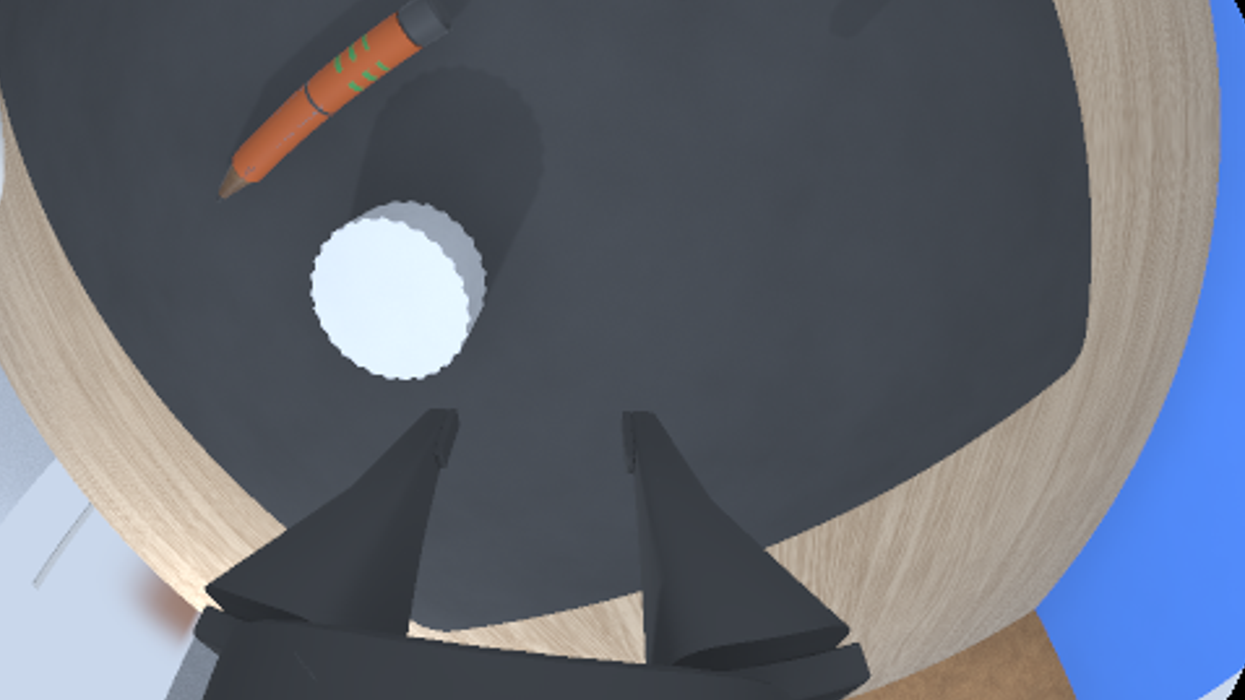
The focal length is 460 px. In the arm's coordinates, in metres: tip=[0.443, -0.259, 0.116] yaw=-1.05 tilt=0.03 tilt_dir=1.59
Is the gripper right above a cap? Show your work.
Cap: pixel (399, 290)
Spot straight below the gripper: (557, 319)
Gap right in the picture ≈ -0.040 m
Gap up in the picture ≈ 0.018 m
Picture right, in the arm's axes = (cos(yaw), sin(yaw)) = (cos(-1.05), sin(-1.05)) = (0.498, -0.867)
Picture up, in the arm's axes = (-sin(yaw), cos(yaw)) = (0.867, 0.498)
Move = gap right × picture right + gap up × picture up = -0.040 × (0.498, -0.867) + 0.018 × (0.867, 0.498) = (-0.004, 0.044) m
New position = tip + move = (0.443, -0.259) + (-0.004, 0.044) = (0.439, -0.215) m
Length of the move = √((-0.004)² + 0.044²) = 0.044 m
Lined up (within 0.02 m)? 0.044 ≥ 0.02, so no
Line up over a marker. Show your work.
Marker: pixel (337, 87)
Spot straight below the gripper: (557, 319)
Gap right in the picture ≈ -0.056 m
Gap up in the picture ≈ 0.074 m
Picture right, in the arm's axes = (cos(yaw), sin(yaw)) = (cos(-1.05), sin(-1.05)) = (0.498, -0.867)
Picture up, in the arm's axes = (-sin(yaw), cos(yaw)) = (0.867, 0.498)
Move = gap right × picture right + gap up × picture up = -0.056 × (0.498, -0.867) + 0.074 × (0.867, 0.498) = (0.036, 0.085) m
New position = tip + move = (0.443, -0.259) + (0.036, 0.085) = (0.479, -0.174) m
Length of the move = √(0.036² + 0.085²) = 0.092 m
Lined up before moving (within 0.02 m)? 0.092 ≥ 0.02, so no
